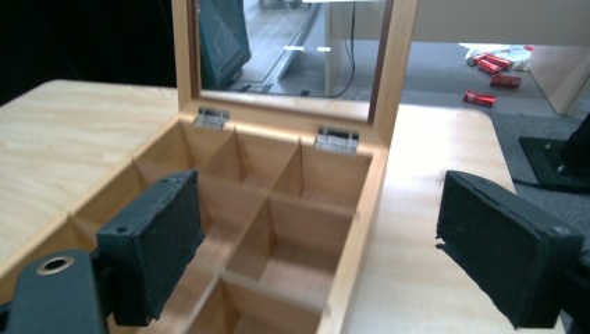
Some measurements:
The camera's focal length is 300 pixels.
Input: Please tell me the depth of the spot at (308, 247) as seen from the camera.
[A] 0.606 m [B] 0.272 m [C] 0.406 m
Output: [B]
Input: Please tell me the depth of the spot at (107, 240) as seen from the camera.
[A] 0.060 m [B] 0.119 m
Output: [A]
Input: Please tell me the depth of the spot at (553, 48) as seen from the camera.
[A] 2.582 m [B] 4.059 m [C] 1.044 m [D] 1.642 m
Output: [D]
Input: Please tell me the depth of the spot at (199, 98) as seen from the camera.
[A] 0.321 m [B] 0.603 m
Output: [A]
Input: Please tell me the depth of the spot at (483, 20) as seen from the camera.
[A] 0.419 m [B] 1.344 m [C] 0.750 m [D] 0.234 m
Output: [B]
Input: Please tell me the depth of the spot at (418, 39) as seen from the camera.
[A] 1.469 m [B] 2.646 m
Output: [A]
